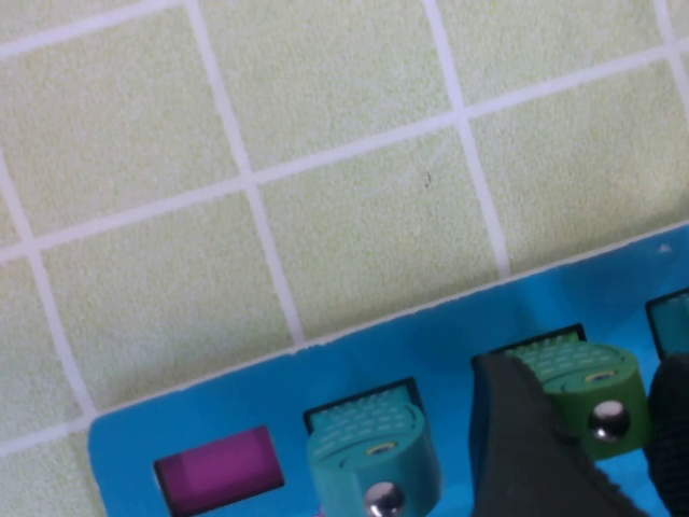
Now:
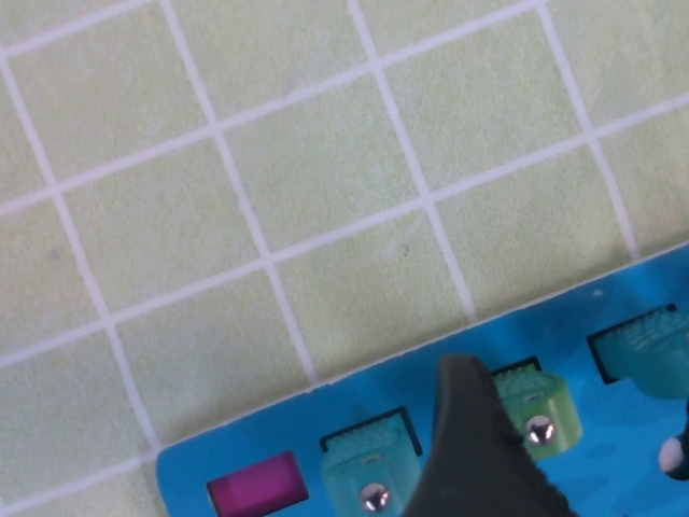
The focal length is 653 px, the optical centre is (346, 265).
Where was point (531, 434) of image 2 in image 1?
[598, 429]
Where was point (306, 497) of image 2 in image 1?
[281, 483]
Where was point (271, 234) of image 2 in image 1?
[255, 145]
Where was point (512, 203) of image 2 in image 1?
[568, 127]
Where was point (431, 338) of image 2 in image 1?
[451, 294]
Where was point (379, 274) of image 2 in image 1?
[392, 207]
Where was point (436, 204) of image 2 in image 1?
[472, 121]
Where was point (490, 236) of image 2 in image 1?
[536, 168]
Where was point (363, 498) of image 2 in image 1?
[368, 501]
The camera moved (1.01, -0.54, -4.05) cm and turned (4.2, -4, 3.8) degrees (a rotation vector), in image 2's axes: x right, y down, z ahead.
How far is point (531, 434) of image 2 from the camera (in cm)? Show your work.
In image 1: (598, 429)
Lens distortion: small
Without the rotation = (598, 429) rotated by (-4.2, 4, -3.8) degrees = (671, 467)
Parallax in x = 671 - 531 = 140 px
Pixels from centre = 671 - 346 = 325 px
Depth = (focal length × move right - pixels from centre × move ahead) / parallax = (653 × 1.01 - 325 × (-4.05)) / 140 = (659.53 - (-1316.25)) / 140 = 1975.78 / 140 = 14.1 cm
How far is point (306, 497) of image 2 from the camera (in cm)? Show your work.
In image 1: (281, 483)
Lens distortion: small
Without the rotation = (281, 483) rotated by (-4.2, 4, -3.8) degrees = (342, 539)
Parallax in y = 539 - 497 = 42 px
Pixels from centre = 539 - 265 = 274 px
Depth = (focal length × move down - pixels from centre × move ahead) / parallax = (653 × (-0.54) - 274 × (-4.05)) / 42 = (-352.62 - (-1109.7)) / 42 = 757.08 / 42 = 18.0 cm
